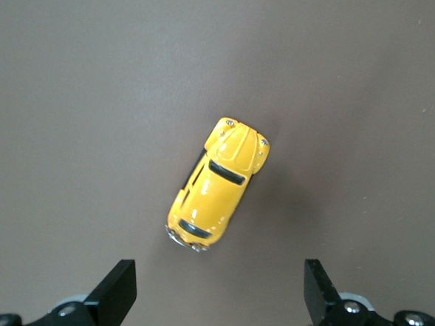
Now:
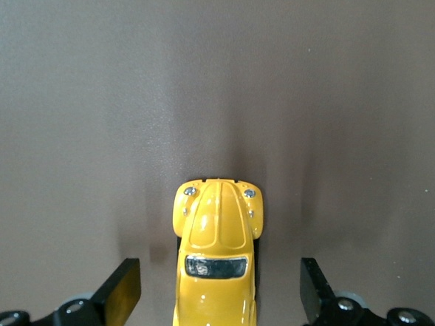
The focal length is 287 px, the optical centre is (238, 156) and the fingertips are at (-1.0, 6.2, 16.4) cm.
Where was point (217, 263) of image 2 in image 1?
[227, 172]
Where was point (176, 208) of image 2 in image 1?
[216, 128]
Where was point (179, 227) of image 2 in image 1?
[210, 142]
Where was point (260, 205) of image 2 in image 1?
[266, 152]
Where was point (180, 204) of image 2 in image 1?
[220, 127]
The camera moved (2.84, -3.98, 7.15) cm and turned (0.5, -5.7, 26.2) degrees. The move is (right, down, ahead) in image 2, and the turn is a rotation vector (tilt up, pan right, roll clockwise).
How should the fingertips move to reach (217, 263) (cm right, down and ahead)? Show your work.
Same point in image 1: (227, 172)
Lens distortion: small
With the camera's turn undone = (227, 172) rotated by (-0.5, 5.7, -26.2) degrees = (263, 171)
Parallax in y = 171 - 263 = -92 px
Pixels from centre = 171 - 156 = 15 px
Depth = (focal length * move down - pixels from centre * move ahead) / parallax = (287 * (-3.98) - 15 * 7.15) / (-92) = (-1142.26 - 107.25) / (-92) = -1249.51 / (-92) = 13.6 cm
Right of the camera = (x - centre x) * depth / focal length = (217 - 238) * 13.6 / 287 = -1.0 cm
Down from the camera = (y - centre y) * depth / focal length = (263 - 156) * 13.6 / 287 = 5.1 cm
From the fingertips = (right, down, depth) - fingertips = (-1.0, 5.1, 13.6) - (-1.0, 6.2, 16.4) = (0.0, -1.1, -2.8) cm
Would the fingertips close on that exact spot? maybe
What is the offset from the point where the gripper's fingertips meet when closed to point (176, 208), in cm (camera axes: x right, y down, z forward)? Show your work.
Same point in image 1: (216, 128)
Lens distortion: small
With the camera's turn undone = (216, 128) rotated by (-0.5, 5.7, -26.2) degrees = (234, 137)
Parallax in y = 137 - 208 = -71 px
Pixels from centre = 137 - 156 = -19 px
Depth = (focal length * move down - pixels from centre * move ahead) / parallax = (287 * (-3.98) - (-19) * 7.15) / (-71) = (-1142.26 - (-135.85)) / (-71) = -1006.41 / (-71) = 14.2 cm
Right of the camera = (x - centre x) * depth / focal length = (176 - 238) * 14.2 / 287 = -3.1 cm
Down from the camera = (y - centre y) * depth / focal length = (208 - 156) * 14.2 / 287 = 2.6 cm
From the fingertips = (right, down, depth) - fingertips = (-3.1, 2.6, 14.2) - (-1.0, 6.2, 16.4) = (-2.1, -3.6, -2.2) cm
Would the fingertips close on that exact spot? no
